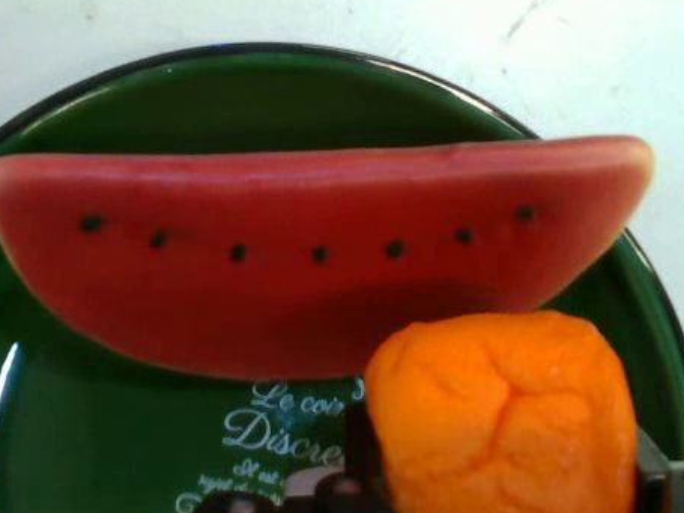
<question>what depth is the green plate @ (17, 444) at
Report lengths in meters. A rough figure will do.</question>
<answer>around 0.25 meters</answer>
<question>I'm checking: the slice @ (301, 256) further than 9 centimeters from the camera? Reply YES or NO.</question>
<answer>YES</answer>
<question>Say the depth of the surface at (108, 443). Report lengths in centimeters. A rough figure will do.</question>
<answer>around 25 centimeters</answer>
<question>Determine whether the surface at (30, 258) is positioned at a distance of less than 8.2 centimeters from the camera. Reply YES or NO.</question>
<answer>NO</answer>
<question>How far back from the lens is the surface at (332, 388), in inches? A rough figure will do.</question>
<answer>around 10 inches</answer>
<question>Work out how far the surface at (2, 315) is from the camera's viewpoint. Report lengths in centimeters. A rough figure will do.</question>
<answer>around 26 centimeters</answer>
